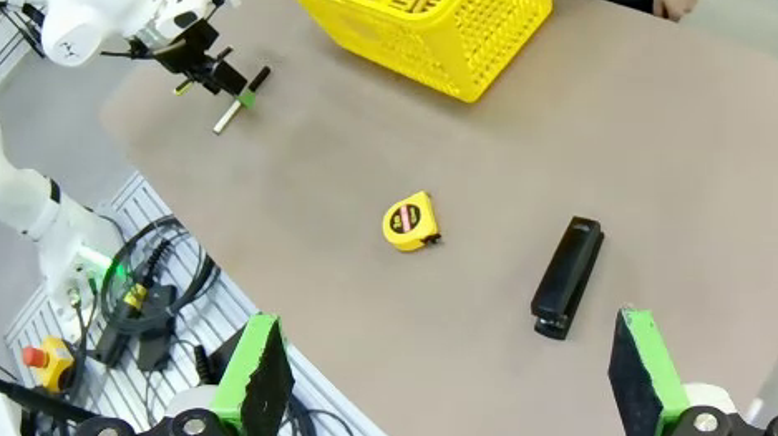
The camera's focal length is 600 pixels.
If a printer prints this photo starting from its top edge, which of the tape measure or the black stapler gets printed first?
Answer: The tape measure.
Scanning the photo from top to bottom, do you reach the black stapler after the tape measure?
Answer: Yes.
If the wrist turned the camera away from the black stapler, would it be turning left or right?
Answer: Left.
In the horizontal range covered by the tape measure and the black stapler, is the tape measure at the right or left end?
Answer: Left.
